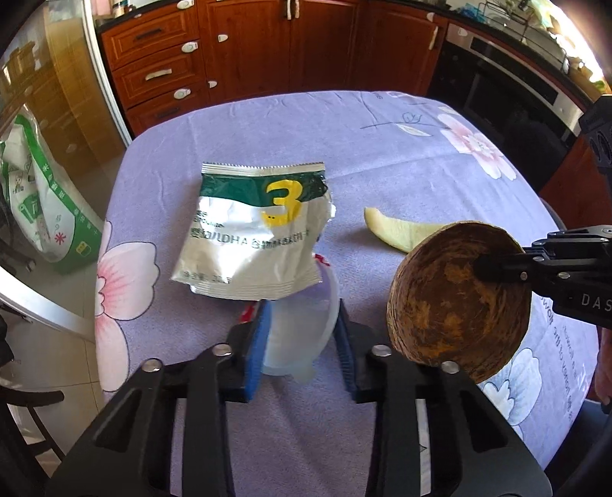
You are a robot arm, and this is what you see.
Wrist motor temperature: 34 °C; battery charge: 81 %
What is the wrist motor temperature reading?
34 °C

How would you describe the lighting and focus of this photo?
Well lit and mostly sharp, with a bright patch at top right.

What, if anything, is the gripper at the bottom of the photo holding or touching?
It appears to have a translucent plastic container between its two jaws.

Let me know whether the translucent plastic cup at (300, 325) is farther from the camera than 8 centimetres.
yes

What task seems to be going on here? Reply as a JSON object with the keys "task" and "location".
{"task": "handling items with grippers", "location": "kitchen table"}

